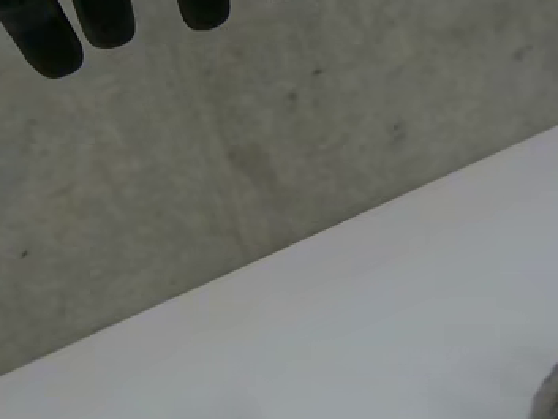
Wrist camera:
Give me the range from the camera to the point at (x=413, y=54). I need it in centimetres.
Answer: 73 cm
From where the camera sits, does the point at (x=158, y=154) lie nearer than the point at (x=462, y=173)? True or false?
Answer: True
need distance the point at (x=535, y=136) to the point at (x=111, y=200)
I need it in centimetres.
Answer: 54 cm
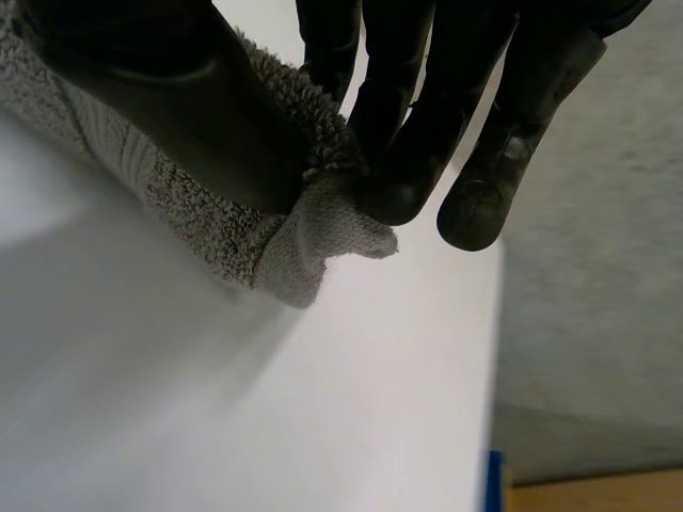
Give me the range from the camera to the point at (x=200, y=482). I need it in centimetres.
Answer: 18 cm
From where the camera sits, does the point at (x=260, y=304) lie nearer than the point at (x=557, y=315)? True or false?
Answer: True
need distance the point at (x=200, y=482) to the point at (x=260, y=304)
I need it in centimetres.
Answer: 9 cm
